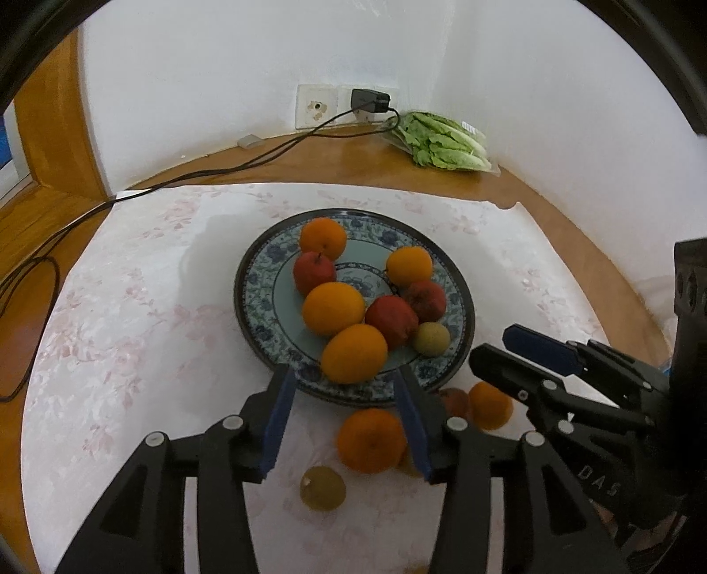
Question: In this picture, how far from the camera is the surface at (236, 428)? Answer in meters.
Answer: 0.074 m

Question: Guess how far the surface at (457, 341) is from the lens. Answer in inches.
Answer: 6.9 in

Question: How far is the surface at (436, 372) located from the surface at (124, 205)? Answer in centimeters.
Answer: 37.8 cm

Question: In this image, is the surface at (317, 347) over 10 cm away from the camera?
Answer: yes

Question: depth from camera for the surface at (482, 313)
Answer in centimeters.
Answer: 21.5 cm

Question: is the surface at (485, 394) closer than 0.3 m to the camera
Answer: yes

